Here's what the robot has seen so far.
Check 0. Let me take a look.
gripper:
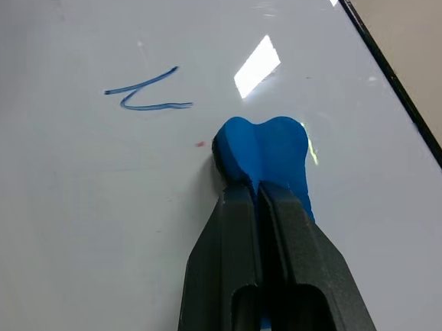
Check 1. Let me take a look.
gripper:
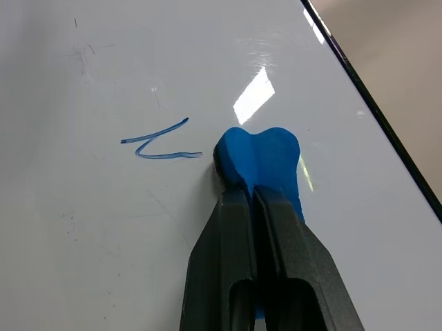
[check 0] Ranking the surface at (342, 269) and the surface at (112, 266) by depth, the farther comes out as the surface at (112, 266).
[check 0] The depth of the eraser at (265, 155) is 11 cm.
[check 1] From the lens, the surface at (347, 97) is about 14 cm away.
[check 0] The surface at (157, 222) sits 12 cm from the camera.
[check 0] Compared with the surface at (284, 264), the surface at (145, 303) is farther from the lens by 4 cm.
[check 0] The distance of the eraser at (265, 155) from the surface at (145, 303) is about 7 cm.
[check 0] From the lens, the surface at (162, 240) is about 11 cm away.
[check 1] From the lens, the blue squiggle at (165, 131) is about 13 cm away.
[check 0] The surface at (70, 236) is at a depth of 11 cm.
